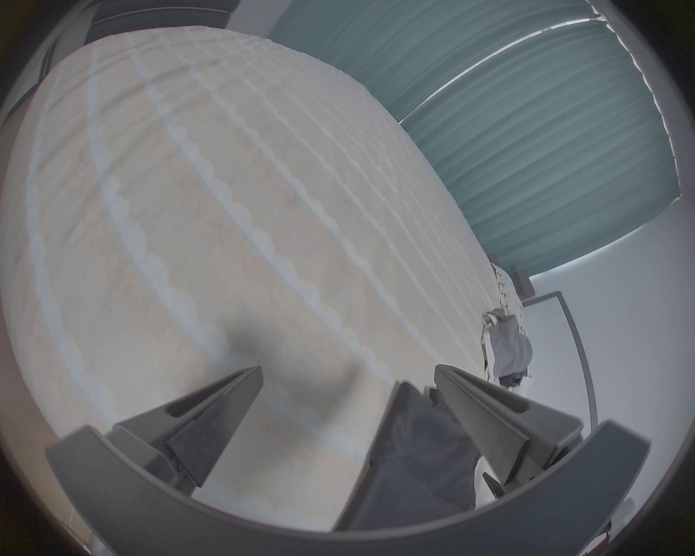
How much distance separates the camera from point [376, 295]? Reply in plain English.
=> That's 20.9 cm.
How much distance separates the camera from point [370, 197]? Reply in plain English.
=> That's 28.0 cm.
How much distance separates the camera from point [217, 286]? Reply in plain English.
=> That's 11.0 cm.
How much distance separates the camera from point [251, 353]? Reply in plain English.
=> That's 11.0 cm.
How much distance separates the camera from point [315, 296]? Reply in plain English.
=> That's 15.8 cm.
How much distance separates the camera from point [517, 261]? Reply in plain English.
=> That's 131.9 cm.
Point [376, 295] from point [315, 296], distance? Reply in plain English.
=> Around 7.9 cm.
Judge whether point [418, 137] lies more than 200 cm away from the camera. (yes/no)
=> No.
